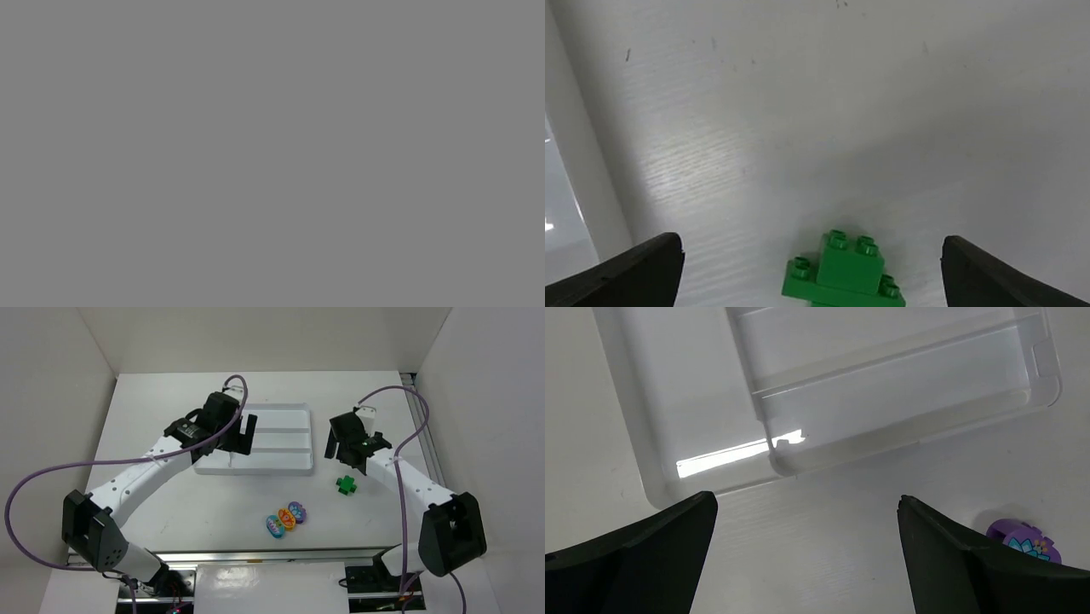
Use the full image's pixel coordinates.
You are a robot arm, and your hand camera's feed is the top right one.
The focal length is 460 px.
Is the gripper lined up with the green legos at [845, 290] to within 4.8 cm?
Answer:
nope
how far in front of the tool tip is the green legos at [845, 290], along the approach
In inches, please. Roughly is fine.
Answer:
approximately 1 in
